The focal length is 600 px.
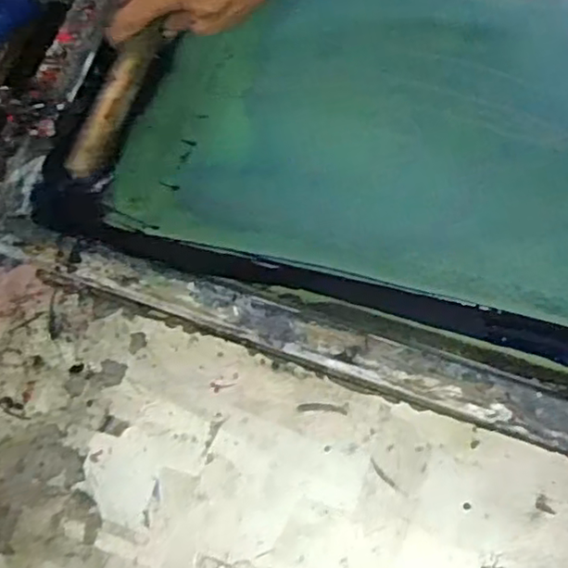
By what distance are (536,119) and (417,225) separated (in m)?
0.14

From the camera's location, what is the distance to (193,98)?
56.1cm

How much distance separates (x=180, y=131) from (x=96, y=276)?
0.473 feet

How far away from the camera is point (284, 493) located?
1.749 ft

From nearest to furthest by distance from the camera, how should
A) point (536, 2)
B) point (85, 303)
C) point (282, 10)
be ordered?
point (536, 2) < point (282, 10) < point (85, 303)

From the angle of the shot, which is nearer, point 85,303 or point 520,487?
point 520,487

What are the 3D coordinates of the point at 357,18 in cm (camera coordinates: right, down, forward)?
(6.3, -24.3, 51.2)

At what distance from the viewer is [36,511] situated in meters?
0.58

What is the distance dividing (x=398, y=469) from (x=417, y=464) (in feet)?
0.05

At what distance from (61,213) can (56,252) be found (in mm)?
45

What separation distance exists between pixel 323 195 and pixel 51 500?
1.052 feet

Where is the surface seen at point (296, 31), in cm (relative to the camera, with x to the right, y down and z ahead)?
(1.0, -23.2, 52.9)

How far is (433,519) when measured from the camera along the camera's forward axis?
1.648 ft

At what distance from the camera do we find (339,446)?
0.53 metres

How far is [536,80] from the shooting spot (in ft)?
1.48

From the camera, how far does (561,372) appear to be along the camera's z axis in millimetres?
429

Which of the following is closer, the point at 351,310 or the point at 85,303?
the point at 351,310

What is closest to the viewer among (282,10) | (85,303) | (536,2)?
(536,2)

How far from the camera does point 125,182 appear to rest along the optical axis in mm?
572

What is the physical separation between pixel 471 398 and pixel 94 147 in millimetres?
339

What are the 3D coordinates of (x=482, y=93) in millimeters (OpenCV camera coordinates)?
(166, -160, 467)

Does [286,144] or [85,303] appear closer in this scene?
[286,144]

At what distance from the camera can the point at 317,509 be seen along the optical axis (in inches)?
20.65
